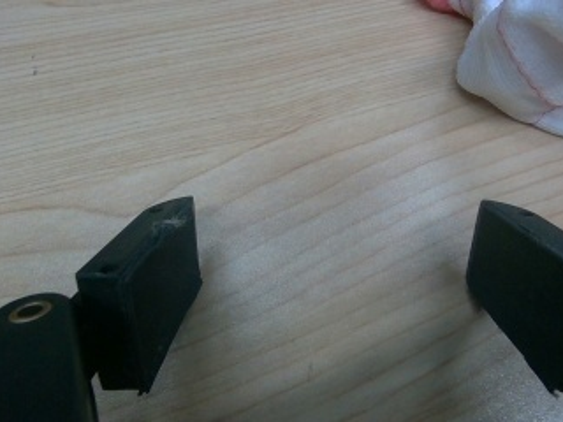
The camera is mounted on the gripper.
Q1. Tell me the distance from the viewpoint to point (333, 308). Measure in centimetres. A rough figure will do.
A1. Roughly 10 cm from the viewpoint.

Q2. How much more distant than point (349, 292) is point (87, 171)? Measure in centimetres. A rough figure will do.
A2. Roughly 2 cm farther from the camera.

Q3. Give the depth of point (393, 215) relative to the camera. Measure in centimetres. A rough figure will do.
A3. Estimated at 11 cm.

